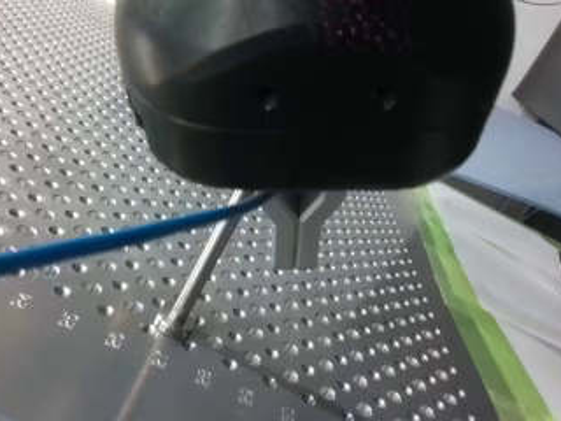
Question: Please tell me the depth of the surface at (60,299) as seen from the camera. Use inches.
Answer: 8.6

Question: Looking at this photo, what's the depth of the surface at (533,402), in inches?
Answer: 13.7

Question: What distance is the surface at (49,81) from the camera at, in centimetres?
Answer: 41.7

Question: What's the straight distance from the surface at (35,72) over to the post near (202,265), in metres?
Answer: 0.286

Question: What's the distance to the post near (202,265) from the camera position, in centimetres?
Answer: 22.5

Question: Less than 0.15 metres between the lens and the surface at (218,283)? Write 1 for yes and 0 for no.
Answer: 0

